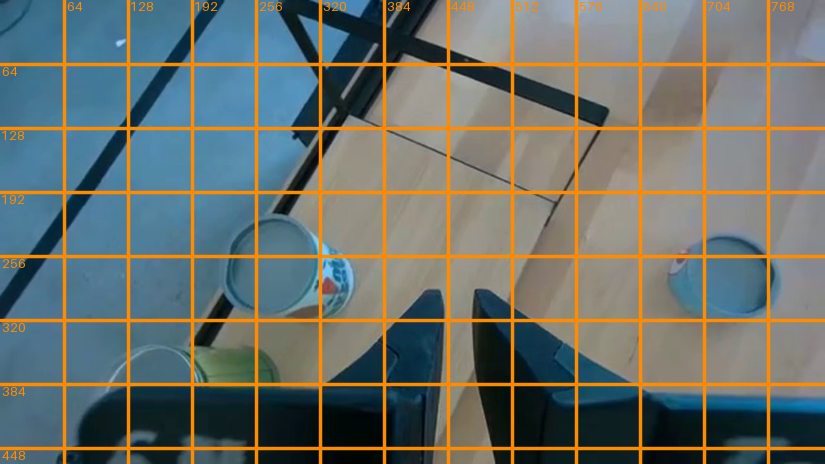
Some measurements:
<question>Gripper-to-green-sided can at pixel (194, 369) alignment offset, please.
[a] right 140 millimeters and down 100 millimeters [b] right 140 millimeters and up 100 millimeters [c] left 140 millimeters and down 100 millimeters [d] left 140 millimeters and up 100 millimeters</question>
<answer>c</answer>
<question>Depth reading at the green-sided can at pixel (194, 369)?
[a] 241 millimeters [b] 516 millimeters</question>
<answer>a</answer>
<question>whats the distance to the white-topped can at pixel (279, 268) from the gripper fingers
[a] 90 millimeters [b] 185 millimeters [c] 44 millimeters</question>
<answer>b</answer>
